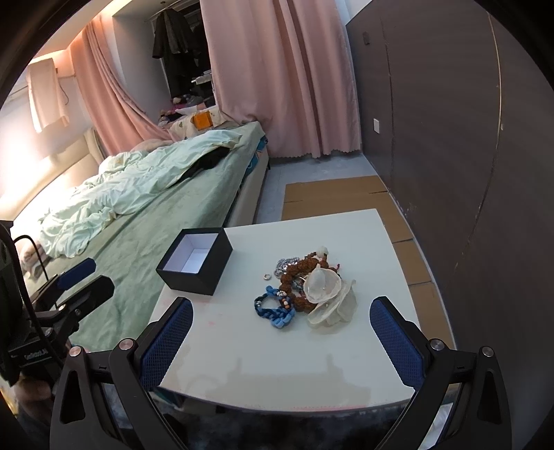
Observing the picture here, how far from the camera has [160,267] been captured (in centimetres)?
34.4

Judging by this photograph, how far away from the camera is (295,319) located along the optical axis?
0.934 ft

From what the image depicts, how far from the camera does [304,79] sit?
1.21 metres

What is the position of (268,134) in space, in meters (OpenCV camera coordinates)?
(-0.092, -0.847, 1.591)

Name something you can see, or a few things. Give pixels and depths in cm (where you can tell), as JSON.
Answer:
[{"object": "open black box", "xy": [196, 260], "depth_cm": 41.9}, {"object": "blue braided bracelet", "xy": [274, 310]}, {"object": "silver chain", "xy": [283, 265]}, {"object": "small ring", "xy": [267, 276]}, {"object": "bed", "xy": [139, 194], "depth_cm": 73.4}, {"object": "small white table", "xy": [277, 360], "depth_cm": 24.3}]

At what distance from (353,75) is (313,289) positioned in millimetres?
1667

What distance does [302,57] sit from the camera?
1.11m

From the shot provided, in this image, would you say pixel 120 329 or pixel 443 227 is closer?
pixel 120 329

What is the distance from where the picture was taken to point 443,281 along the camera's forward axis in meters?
0.63

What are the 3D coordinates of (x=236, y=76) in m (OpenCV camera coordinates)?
(-0.321, -1.185, 1.208)

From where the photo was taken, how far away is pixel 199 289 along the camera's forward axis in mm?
341

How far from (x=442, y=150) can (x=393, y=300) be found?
0.62m

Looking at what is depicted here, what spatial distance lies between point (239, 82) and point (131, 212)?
1207 mm

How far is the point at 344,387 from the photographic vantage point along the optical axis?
196 millimetres

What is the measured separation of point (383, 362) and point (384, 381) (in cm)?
2.5

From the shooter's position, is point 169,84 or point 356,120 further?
point 169,84

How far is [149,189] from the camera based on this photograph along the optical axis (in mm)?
752

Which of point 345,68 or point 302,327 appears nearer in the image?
point 302,327
